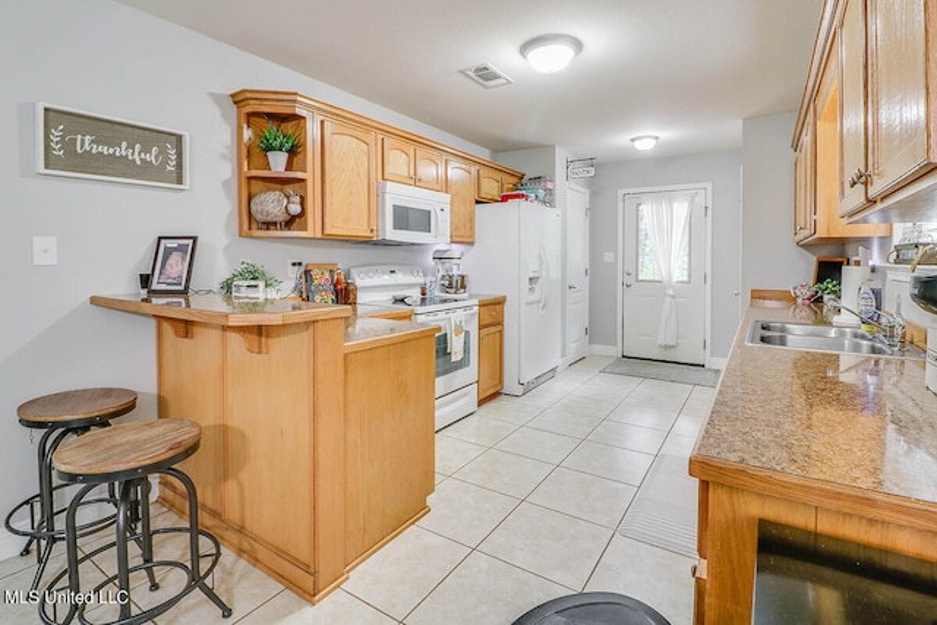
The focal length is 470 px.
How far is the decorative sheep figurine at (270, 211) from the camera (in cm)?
273.6
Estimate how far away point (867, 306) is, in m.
2.184
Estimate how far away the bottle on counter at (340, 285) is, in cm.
328.1
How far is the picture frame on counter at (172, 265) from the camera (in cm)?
237.1
